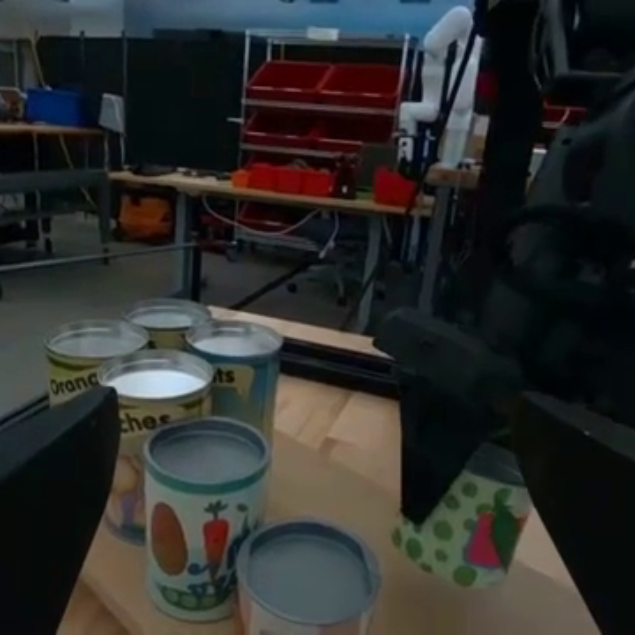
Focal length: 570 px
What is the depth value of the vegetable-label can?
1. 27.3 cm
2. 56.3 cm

1. 27.3 cm

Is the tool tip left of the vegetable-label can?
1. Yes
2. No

2. No

